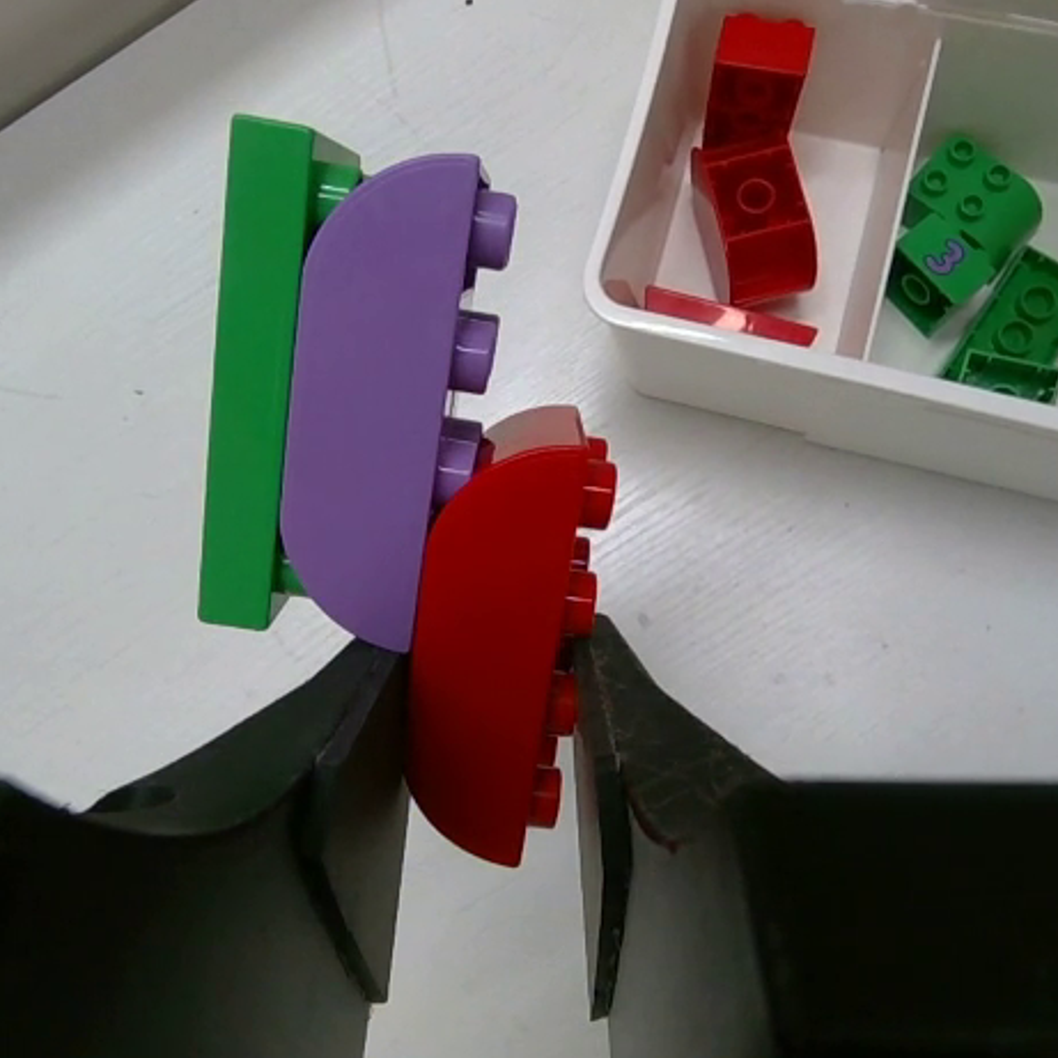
Q1. Quick check: is the red round-ended plastic brick at (508, 586) too wide for fingers that open to 0.8 centimetres?
A1. Yes

Q2. The purple half-round brick at (386, 333) doesn't move. Which direction in the frame, up or down, does the red round-ended plastic brick at (508, 586) have to travel to reach it?
A2. up

